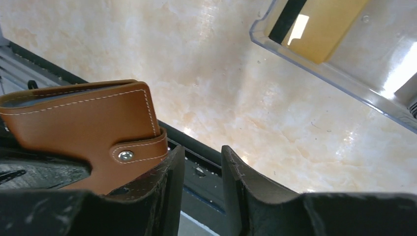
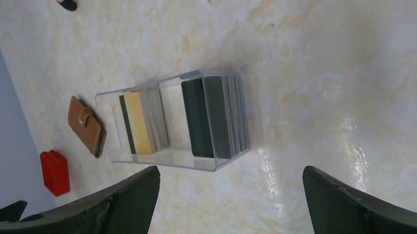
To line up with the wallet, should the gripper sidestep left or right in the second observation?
left
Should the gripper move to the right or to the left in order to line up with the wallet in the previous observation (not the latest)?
left
